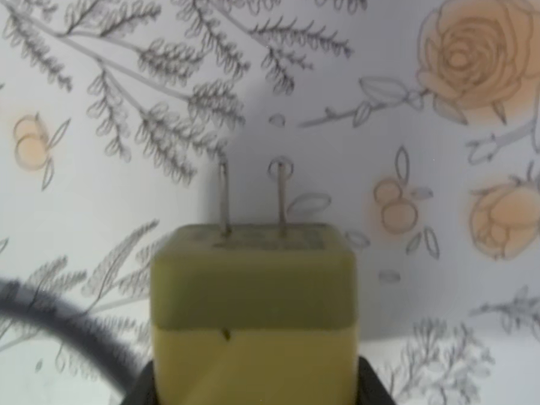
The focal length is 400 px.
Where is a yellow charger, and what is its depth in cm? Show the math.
Location: (252, 288)
Edge pixels: (152, 324), (357, 324)
Size in pixels = 357 - 152 = 205 px
True size ~ 3.9 cm
Distance from the camera = focal length * true size / size in pixels = 400 * 3.9 / 205 = 7.6 cm
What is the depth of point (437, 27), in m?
0.10
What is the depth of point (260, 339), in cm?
7.6
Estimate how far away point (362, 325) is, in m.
0.10
